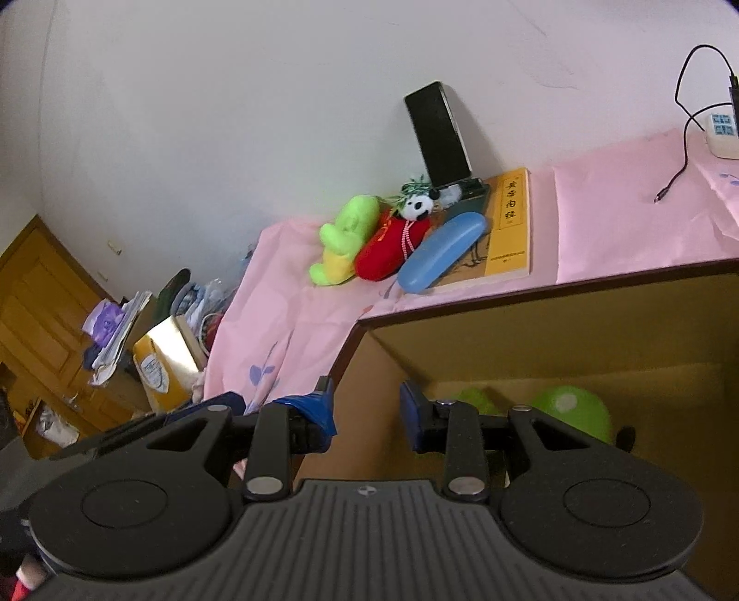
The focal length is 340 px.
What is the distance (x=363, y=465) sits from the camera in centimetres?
29.1

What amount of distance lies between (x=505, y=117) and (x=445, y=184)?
0.153m

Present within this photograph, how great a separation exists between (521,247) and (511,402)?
0.667 feet

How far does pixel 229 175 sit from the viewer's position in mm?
751

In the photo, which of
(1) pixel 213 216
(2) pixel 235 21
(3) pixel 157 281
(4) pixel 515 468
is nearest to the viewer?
(4) pixel 515 468

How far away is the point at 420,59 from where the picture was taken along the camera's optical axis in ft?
1.412

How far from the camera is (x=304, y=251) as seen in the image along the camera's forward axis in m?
0.731

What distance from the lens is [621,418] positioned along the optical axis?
0.663 ft

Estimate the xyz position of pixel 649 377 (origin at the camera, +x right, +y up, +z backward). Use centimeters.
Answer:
(22.6, -6.3, -20.4)

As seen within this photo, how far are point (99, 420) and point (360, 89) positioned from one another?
2.361m

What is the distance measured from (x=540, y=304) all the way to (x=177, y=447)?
0.222 m

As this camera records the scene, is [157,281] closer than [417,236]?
No

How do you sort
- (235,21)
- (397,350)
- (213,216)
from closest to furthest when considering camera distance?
(397,350) → (235,21) → (213,216)

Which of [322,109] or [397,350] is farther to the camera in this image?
[322,109]

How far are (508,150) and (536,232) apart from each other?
18.6 cm

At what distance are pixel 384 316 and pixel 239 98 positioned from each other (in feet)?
1.907

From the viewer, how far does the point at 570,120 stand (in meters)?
0.411

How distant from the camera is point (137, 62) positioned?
20.94 inches

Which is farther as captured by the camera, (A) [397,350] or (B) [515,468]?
(A) [397,350]

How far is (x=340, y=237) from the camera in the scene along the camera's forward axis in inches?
22.15

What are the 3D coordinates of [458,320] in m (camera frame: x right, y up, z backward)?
(0.068, -0.016, -0.260)

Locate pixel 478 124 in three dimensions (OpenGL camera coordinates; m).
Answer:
(0.174, 0.284, -0.484)

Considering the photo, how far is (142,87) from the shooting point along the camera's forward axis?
59.1 cm
